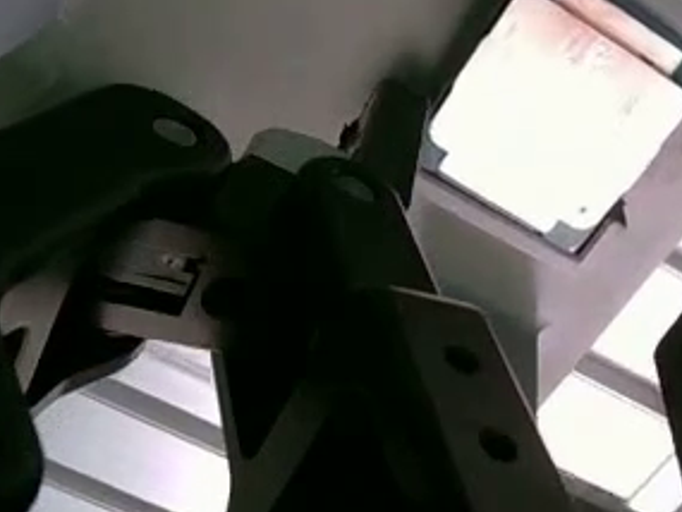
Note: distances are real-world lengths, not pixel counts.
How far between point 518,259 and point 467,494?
156mm

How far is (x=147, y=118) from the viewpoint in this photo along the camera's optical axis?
0.378 ft

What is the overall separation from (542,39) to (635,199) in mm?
50

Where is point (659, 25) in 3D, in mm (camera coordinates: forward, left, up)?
(180, -62, 46)

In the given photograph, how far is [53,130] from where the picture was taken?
107 millimetres

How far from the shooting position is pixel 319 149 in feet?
0.426

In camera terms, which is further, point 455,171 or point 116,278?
point 455,171

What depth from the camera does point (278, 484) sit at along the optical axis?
0.337ft

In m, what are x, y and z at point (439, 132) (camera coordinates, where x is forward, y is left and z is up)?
(0.197, -0.021, 0.026)

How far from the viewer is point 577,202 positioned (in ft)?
0.653

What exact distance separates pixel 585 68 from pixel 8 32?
0.357ft

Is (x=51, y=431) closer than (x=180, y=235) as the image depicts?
No

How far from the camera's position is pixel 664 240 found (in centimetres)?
21.6

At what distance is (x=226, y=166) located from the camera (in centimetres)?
11.6

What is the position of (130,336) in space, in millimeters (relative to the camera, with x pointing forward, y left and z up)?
(111, 23, -9)

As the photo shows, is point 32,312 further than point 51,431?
No

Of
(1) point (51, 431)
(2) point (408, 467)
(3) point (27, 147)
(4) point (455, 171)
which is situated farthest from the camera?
(1) point (51, 431)

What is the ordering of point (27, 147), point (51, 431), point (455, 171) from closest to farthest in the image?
point (27, 147) < point (455, 171) < point (51, 431)

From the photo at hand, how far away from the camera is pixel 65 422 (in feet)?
0.938

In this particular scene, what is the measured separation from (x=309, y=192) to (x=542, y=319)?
0.132 meters

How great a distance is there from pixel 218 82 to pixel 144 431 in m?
0.115

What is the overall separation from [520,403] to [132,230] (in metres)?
0.045

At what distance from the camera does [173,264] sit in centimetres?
10.9
